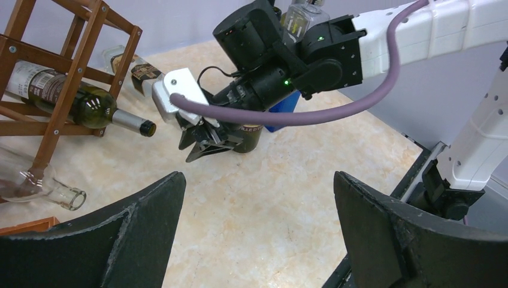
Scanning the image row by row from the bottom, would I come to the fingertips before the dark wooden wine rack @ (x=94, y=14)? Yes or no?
Yes.
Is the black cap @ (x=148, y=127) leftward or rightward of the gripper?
left
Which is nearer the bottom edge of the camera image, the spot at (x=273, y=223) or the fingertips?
The spot at (x=273, y=223).
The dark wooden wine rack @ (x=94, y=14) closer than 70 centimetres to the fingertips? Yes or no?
Yes.
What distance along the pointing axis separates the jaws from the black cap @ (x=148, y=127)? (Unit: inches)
8.9
